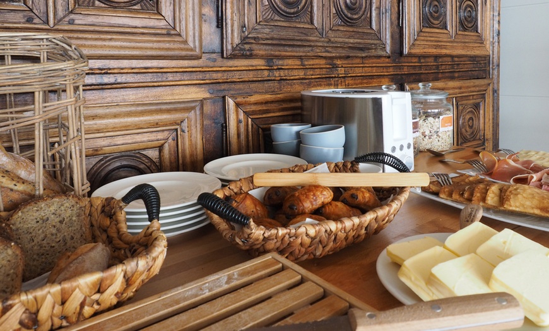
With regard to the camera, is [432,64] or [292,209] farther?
[432,64]

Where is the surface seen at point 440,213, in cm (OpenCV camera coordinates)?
(37, 11, 93)

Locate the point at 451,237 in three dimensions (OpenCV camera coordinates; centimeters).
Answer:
(26, 10, 61)

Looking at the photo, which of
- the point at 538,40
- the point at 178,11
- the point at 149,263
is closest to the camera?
the point at 149,263

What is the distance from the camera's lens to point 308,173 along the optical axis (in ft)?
2.61

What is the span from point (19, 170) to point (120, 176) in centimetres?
45

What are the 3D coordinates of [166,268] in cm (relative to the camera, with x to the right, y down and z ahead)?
(-18, 18, 72)

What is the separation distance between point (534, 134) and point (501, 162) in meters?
1.84

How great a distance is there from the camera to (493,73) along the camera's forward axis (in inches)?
97.6

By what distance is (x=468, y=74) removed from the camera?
2.34 meters

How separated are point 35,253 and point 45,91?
0.40 m

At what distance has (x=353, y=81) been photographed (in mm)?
1698

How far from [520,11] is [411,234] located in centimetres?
243

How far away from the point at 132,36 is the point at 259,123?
1.62ft

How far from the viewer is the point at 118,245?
2.01ft

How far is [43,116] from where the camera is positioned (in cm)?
60

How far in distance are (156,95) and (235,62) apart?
28 cm

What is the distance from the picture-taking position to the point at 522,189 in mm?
850

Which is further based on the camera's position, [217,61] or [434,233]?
[217,61]

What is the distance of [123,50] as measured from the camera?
110 centimetres

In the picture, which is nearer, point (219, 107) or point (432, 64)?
point (219, 107)

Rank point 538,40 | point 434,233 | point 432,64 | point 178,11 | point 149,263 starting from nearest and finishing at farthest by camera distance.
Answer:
point 149,263, point 434,233, point 178,11, point 432,64, point 538,40

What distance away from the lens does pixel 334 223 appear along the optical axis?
642 mm
